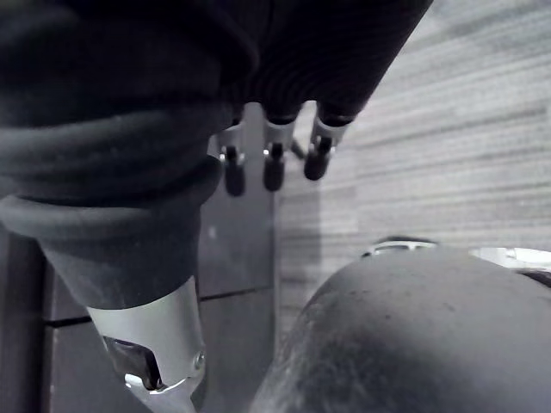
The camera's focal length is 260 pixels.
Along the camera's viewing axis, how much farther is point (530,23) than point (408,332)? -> 14.6 in
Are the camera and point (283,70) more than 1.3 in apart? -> yep
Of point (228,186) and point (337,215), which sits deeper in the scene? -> point (337,215)
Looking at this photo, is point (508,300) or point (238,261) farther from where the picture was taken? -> point (238,261)
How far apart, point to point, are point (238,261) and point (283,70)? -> 13.1 in
